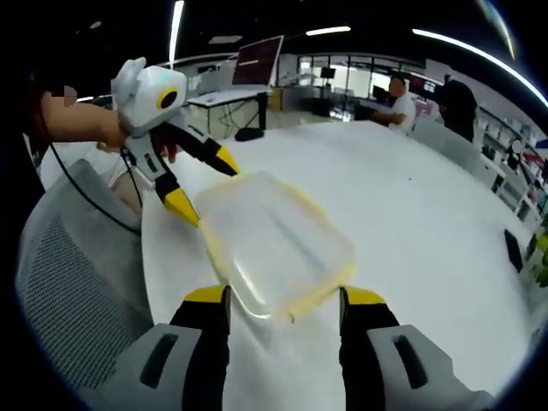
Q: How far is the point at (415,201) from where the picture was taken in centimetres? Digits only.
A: 31.6
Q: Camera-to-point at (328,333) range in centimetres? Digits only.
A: 14.6
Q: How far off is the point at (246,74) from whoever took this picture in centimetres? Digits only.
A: 64.0
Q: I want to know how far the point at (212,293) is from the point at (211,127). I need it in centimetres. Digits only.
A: 99.6
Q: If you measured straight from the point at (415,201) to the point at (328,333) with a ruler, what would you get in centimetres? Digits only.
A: 32.9
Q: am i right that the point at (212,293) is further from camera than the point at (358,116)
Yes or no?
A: no
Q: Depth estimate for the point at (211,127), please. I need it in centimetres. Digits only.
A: 87.9
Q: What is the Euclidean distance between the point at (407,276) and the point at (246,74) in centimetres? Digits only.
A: 89.0
